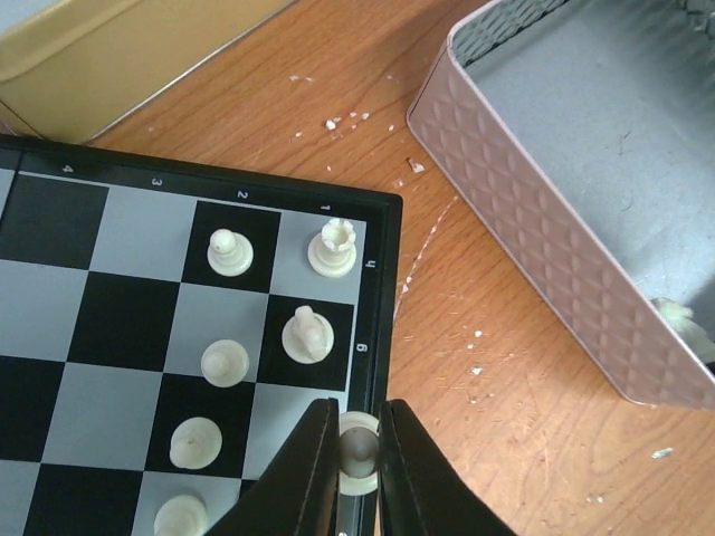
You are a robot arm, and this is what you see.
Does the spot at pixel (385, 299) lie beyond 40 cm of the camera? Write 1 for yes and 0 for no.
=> 0
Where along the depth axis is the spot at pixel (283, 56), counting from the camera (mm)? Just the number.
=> 198
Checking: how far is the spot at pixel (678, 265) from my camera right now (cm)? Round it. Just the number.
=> 20
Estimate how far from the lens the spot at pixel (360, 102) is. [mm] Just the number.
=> 199
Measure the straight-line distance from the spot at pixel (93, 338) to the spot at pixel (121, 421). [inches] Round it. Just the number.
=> 1
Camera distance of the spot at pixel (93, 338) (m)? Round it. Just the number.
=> 0.15
